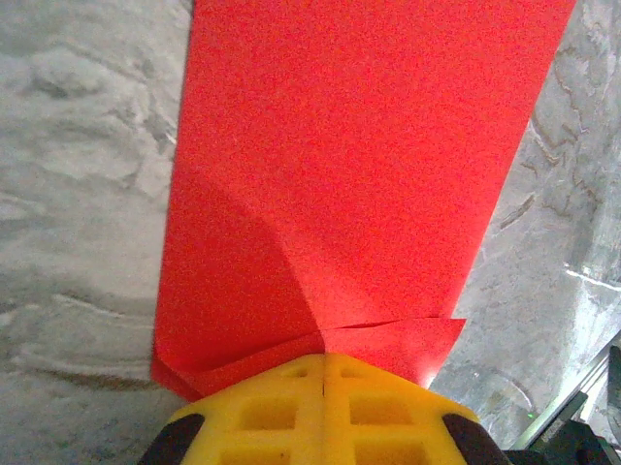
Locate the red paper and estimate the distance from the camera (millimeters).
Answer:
(359, 165), 77 millimeters

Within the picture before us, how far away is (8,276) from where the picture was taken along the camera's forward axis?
4.6 cm

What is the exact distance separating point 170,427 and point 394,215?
0.204 ft

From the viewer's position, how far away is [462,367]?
0.159 metres

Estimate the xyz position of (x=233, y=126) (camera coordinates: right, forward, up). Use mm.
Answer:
(-12, 57, 16)

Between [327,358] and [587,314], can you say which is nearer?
[327,358]

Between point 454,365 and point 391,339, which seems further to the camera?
point 454,365

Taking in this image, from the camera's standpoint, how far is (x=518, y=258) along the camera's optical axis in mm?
157

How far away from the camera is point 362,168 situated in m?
0.078

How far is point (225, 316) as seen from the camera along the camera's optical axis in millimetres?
69

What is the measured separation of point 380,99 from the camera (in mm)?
74

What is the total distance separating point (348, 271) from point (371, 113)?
34 mm

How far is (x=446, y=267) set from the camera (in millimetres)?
115

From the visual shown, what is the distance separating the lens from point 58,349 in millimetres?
53

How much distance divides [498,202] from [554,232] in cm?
7.2

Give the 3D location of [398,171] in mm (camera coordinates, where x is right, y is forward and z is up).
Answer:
(19, 85, 14)

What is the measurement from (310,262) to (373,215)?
1.9 cm

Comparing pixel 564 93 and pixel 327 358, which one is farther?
pixel 564 93
